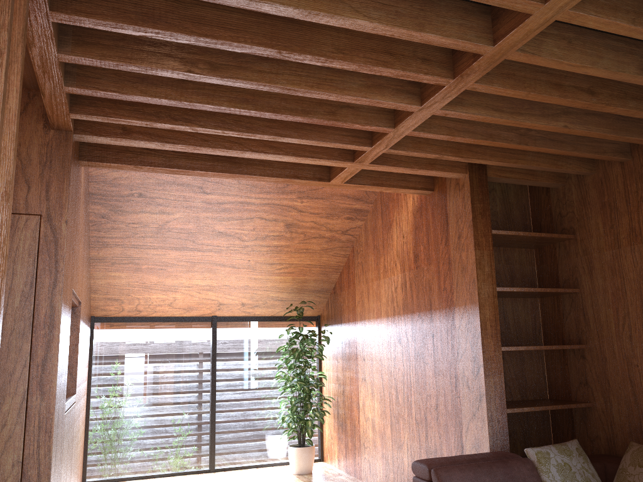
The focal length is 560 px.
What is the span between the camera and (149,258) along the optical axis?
500cm

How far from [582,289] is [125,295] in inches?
157

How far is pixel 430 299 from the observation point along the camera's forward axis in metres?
4.06

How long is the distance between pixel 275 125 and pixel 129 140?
78 centimetres

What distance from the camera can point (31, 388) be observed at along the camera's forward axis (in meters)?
2.56

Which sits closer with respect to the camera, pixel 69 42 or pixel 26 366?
pixel 69 42

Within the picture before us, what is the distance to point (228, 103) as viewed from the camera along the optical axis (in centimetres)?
261

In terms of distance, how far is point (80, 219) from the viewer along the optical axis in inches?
139

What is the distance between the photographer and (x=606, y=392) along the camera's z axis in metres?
3.59

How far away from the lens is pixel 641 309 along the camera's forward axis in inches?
133

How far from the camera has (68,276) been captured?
2.91m

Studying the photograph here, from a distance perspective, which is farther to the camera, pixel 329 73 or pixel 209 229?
pixel 209 229

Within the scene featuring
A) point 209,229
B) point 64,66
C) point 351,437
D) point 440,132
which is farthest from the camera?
point 351,437

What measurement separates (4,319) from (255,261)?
2884 mm

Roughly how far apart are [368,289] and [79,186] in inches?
104

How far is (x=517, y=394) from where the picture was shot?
3982 mm

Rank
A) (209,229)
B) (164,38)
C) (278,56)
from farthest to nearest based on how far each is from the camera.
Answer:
(209,229) → (278,56) → (164,38)

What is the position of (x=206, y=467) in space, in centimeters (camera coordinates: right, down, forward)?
(-124, 224, 559)

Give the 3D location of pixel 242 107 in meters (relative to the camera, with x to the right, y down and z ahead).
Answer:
(-0.42, -0.65, 2.63)

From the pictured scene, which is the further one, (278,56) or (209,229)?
(209,229)

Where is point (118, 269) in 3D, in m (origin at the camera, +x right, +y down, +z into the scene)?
(-1.91, 0.23, 5.03)

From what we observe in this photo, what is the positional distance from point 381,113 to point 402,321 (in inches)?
80.9

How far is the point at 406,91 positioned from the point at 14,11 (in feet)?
5.36
